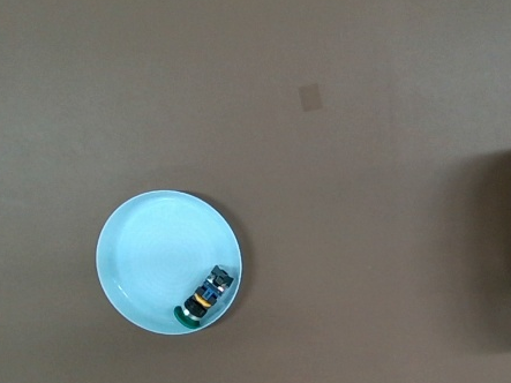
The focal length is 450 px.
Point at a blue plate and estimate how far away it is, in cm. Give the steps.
Position in the image: (164, 239)
Endpoints: (97, 262), (241, 262)
Apparent size = 241 - 97 = 144 px
Actual size ~ 18.6 cm
Distance from the camera = focal length * actual size / apparent size = 450 * 18.6 / 144 = 58.1 cm
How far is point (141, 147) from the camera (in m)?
0.554
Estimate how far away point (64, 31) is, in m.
0.535
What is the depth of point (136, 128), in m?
0.550
